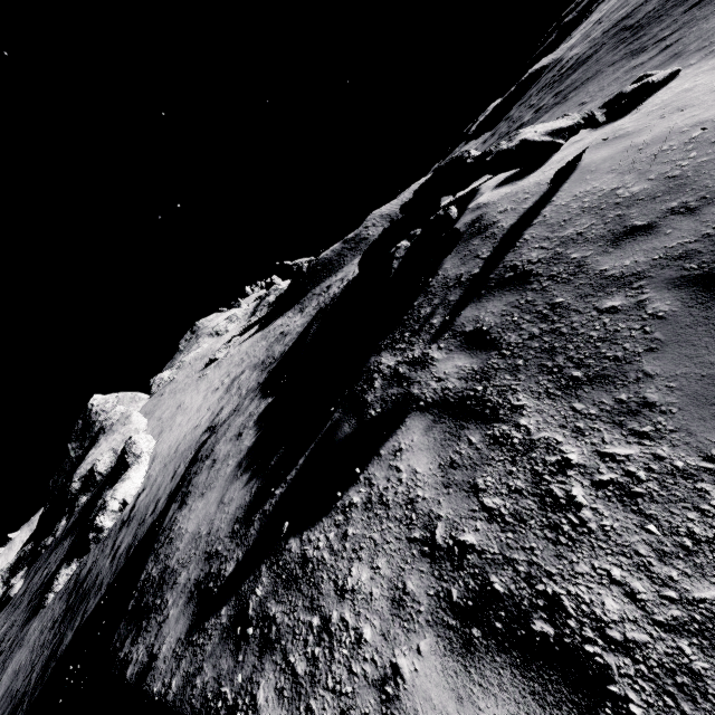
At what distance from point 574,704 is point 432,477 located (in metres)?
1.78

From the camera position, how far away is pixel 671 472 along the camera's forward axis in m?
2.39

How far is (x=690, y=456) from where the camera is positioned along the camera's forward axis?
2.40 meters

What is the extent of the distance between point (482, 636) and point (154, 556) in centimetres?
770

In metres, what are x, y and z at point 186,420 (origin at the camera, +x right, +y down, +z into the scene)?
(-12.96, 4.77, 27.02)

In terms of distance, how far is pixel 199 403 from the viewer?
94.4 ft

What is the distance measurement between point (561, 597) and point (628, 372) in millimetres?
1902

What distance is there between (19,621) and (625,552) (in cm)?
3036

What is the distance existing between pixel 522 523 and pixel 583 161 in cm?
577

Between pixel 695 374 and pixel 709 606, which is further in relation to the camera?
pixel 695 374

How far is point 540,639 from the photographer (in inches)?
84.3

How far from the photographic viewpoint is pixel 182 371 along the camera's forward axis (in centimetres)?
4750

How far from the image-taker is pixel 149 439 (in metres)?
27.2

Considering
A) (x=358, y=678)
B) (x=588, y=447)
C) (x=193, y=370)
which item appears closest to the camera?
(x=358, y=678)

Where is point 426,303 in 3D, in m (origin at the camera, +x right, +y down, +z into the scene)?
(1.20, -0.94, 6.23)

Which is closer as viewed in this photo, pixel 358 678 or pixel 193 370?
pixel 358 678

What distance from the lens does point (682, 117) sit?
15.5 feet

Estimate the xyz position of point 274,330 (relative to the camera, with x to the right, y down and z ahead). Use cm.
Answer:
(-850, -280, 3653)

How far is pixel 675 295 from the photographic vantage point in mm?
3184

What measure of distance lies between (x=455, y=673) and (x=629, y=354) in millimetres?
2826

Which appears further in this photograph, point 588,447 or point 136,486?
point 136,486

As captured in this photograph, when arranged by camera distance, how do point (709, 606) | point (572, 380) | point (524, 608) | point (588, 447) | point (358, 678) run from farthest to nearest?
point (572, 380)
point (588, 447)
point (358, 678)
point (524, 608)
point (709, 606)

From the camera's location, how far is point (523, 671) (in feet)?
6.82
